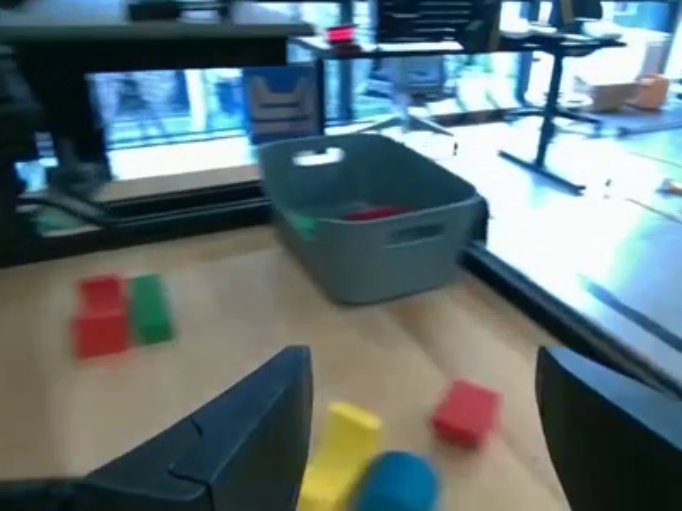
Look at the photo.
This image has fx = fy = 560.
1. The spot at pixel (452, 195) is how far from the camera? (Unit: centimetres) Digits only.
47.5
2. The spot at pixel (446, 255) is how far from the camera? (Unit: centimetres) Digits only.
44.3
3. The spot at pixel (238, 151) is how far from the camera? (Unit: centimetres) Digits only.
318.9
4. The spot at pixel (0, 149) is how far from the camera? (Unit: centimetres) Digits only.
45.5
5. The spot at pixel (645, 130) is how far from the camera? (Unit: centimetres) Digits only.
388.1
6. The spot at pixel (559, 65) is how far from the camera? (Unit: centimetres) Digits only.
300.6
